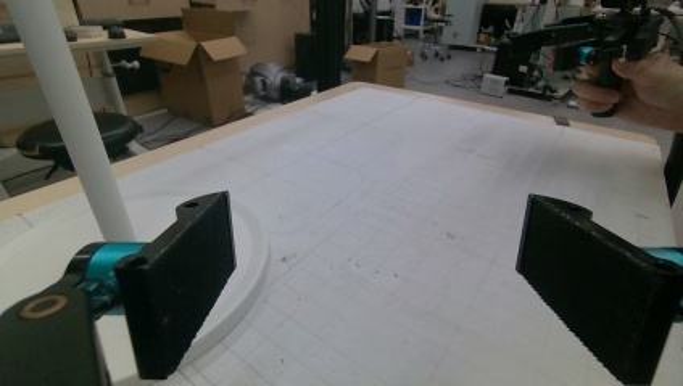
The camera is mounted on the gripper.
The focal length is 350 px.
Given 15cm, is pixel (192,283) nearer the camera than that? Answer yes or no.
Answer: yes
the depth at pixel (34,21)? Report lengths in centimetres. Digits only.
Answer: 17.4
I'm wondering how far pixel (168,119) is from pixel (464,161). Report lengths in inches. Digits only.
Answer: 98.3
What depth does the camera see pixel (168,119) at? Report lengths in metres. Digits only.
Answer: 2.462
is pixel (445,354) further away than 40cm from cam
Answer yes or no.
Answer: no
